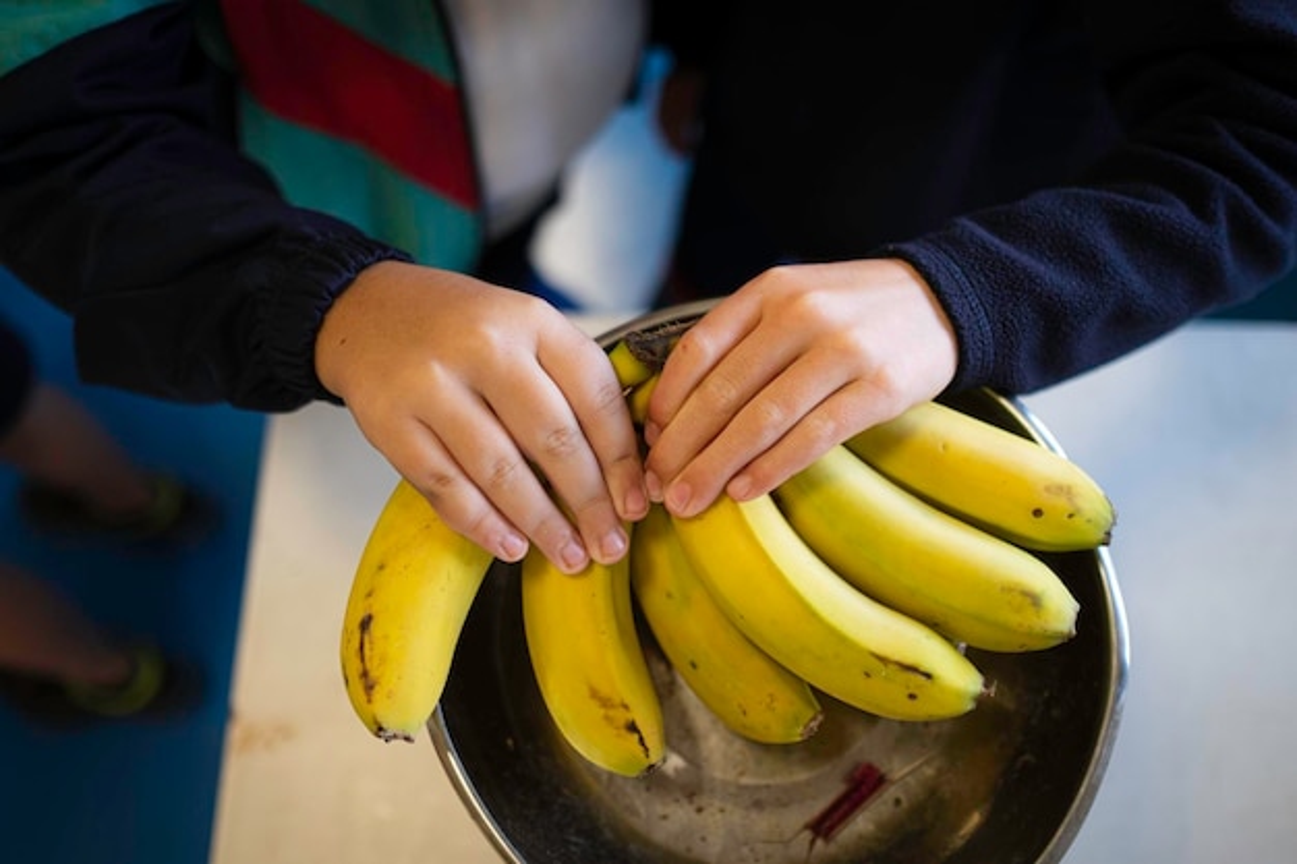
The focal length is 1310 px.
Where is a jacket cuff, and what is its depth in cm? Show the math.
Pixel: (311, 297)
Edge pixels: (280, 384), (338, 222)
Apparent span = √((338 - 280)² + (384 - 222)²) = 172 px
True span ≈ 7.7 cm
Distance = focal length × true span / apparent span = 1310 × 7.7 / 172 = 58.6 cm
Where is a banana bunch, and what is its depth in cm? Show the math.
Pixel: (753, 591)
Edge pixels: (342, 659), (1107, 535)
Apparent span = √((1107 - 342)² + (659 - 535)²) = 775 px
True span ≈ 32.7 cm
Distance = focal length × true span / apparent span = 1310 × 32.7 / 775 = 55.3 cm
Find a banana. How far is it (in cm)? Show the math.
Pixel: (823, 618)
Edge pixels: (674, 519), (962, 713)
Apparent span = √((962 - 674)² + (713 - 519)²) = 347 px
True span ≈ 14.1 cm
Distance = focal length × true span / apparent span = 1310 × 14.1 / 347 = 53.2 cm
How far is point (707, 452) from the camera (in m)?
0.542
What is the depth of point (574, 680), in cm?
55.8
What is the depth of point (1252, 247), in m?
0.614
